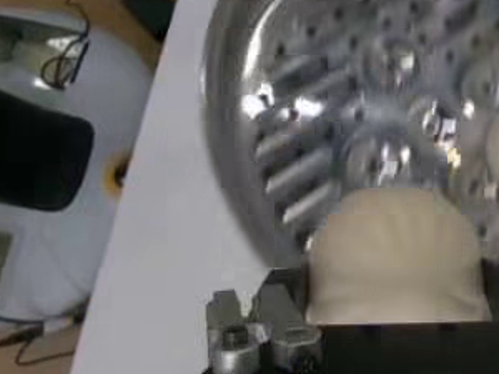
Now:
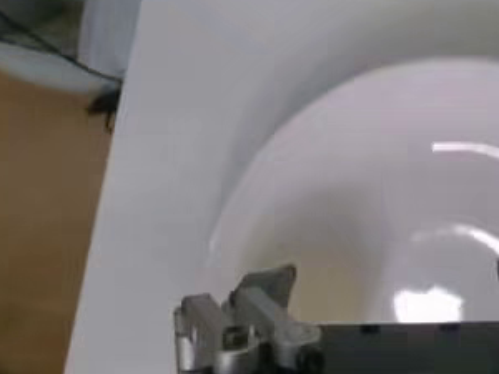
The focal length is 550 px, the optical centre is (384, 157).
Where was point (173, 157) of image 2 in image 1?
out of view
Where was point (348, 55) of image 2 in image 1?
out of view
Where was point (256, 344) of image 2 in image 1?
on the gripper
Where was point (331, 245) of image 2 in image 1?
out of view
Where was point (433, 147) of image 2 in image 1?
out of view
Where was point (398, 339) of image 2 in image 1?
on the gripper
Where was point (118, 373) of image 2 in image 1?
out of view
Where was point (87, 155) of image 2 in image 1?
out of view
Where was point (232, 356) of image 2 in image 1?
on the gripper
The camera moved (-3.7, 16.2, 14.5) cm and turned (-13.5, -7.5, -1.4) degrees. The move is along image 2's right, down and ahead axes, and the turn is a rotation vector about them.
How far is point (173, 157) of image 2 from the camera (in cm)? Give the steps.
In image 1: out of view, so can't triangulate
Depth by eye ≈ 36.3 cm
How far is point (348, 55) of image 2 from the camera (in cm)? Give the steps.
In image 1: out of view, so can't triangulate
Depth by eye ≈ 36.7 cm
